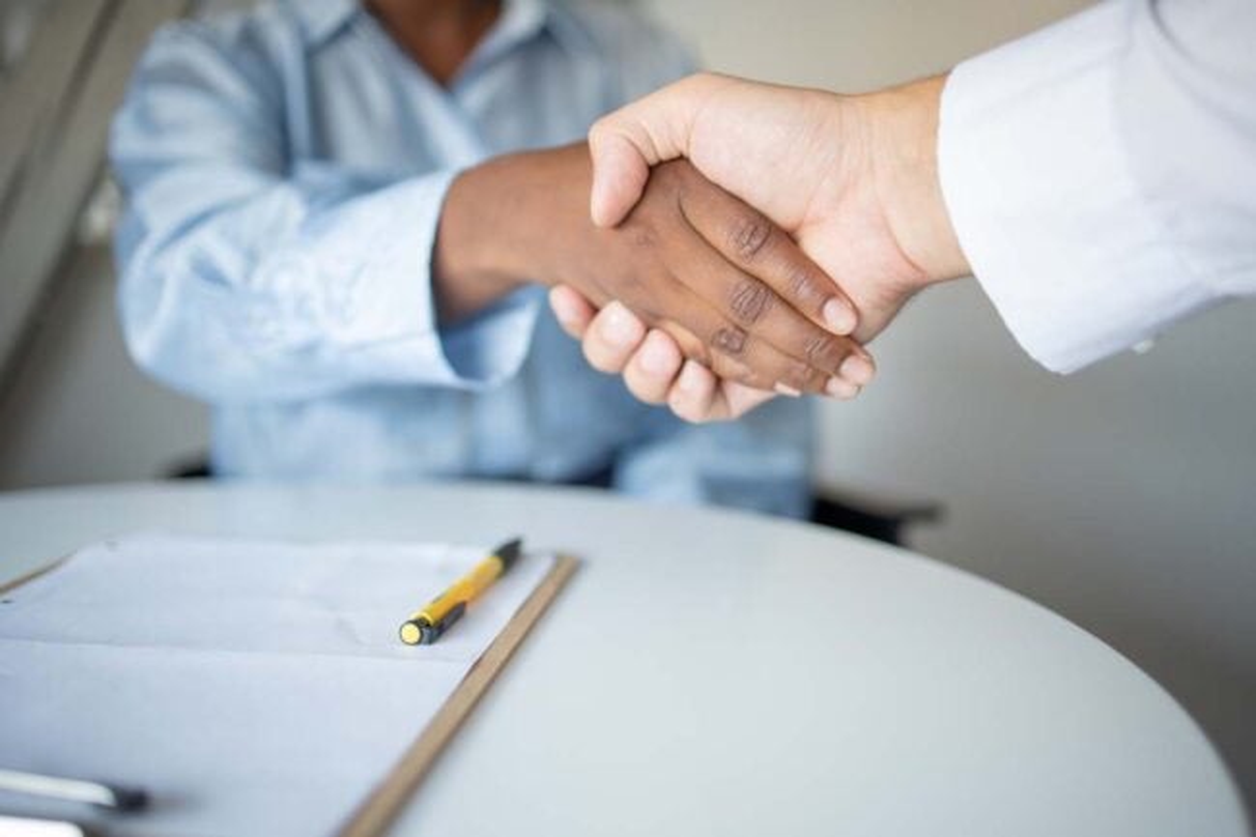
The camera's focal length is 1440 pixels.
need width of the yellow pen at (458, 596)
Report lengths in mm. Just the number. 13
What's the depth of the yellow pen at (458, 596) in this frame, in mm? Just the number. 800
